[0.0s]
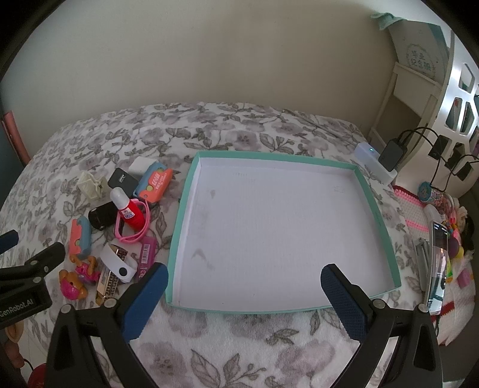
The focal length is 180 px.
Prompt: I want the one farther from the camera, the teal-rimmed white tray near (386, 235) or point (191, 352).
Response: The teal-rimmed white tray near (386, 235).

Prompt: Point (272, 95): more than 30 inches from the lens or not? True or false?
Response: False.

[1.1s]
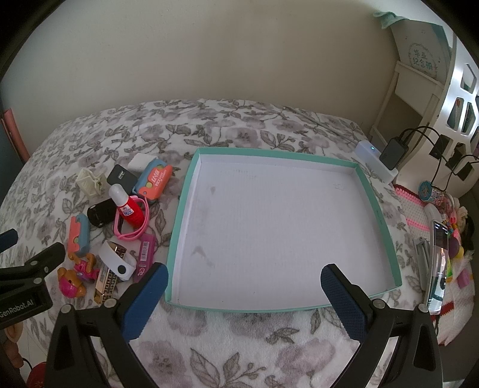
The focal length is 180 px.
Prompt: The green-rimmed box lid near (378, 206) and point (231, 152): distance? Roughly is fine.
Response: About 10 inches.

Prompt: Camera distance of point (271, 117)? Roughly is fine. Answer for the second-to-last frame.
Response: About 17 inches.

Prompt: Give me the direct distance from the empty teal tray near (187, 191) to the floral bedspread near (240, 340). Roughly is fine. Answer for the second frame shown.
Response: About 8 inches.

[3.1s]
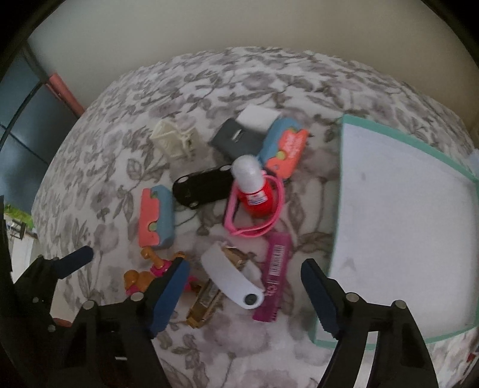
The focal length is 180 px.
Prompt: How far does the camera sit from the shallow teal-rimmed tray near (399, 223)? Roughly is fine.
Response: About 6 inches.

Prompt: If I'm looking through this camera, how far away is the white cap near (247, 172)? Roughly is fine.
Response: About 5 inches.

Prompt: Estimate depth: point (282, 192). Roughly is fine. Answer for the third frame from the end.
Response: About 11 inches.

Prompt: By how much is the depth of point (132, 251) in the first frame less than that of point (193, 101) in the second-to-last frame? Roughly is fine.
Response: 10 inches.

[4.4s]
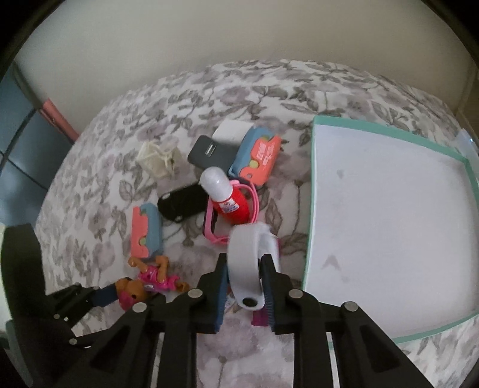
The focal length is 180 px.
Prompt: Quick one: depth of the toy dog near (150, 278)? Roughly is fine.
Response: About 6 inches.

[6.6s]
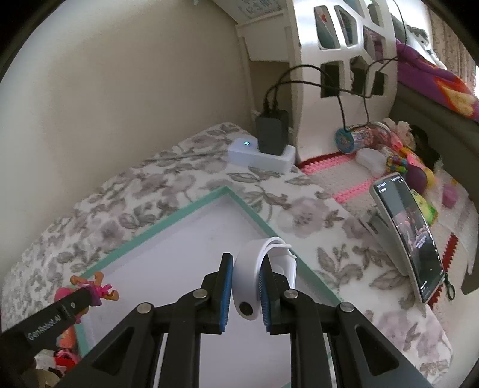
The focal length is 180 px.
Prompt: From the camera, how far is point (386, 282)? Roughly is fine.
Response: About 6 inches.

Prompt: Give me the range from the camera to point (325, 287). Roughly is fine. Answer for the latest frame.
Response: About 6 inches.

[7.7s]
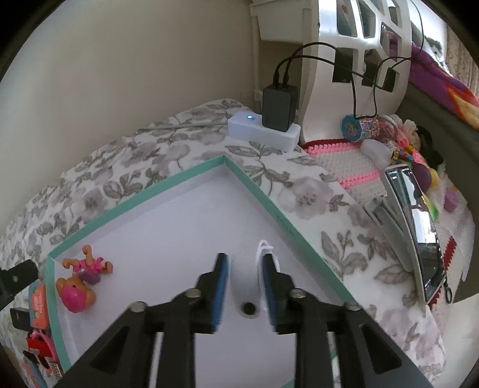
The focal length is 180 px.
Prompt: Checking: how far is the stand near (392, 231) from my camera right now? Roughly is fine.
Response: About 7 inches.

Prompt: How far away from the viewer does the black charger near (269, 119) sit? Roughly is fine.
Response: About 10 inches.

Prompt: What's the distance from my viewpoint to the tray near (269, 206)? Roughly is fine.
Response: About 7 inches.

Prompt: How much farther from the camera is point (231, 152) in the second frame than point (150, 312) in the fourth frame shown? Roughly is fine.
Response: 9 inches.

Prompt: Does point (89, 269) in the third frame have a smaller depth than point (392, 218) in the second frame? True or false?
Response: True.

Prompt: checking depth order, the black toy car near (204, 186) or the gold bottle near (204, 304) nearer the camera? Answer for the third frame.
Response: The gold bottle.

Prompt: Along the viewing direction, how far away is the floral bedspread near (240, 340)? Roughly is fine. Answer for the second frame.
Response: About 6 inches.

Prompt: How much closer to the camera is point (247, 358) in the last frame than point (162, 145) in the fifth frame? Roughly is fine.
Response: 13 inches.

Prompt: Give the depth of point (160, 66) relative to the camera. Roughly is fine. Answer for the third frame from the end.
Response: About 18 inches.

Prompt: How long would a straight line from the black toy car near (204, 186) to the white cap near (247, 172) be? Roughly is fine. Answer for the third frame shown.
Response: About 3 inches.

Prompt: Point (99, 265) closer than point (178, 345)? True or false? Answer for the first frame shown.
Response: False.

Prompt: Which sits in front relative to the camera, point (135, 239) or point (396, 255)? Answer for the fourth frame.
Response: Point (396, 255).

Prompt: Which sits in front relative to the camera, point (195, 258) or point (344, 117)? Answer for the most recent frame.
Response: Point (195, 258).

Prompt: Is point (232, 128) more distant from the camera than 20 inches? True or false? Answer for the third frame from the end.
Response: False.

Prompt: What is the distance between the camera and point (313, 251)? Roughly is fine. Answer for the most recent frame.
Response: About 6 inches.

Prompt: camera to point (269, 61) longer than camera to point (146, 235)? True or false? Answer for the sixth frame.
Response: True.

